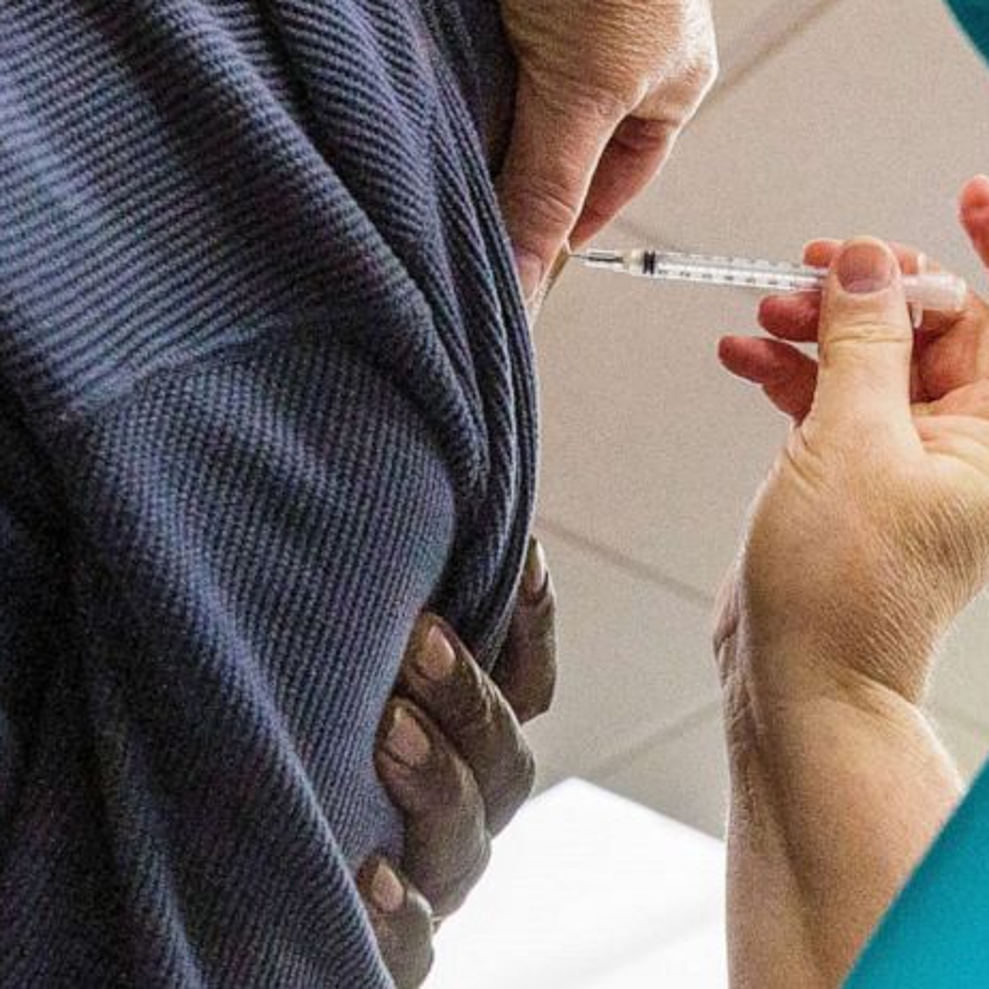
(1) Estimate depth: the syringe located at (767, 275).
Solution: Around 0.877 m.
